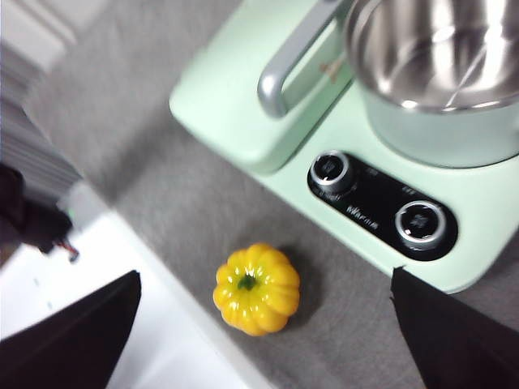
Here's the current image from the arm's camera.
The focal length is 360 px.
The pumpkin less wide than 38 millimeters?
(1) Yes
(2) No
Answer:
(2) No
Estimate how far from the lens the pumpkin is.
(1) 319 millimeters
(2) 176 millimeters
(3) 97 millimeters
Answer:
(1) 319 millimeters
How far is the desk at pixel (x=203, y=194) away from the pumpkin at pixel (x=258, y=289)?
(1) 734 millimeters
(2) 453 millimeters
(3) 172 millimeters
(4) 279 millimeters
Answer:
(3) 172 millimeters
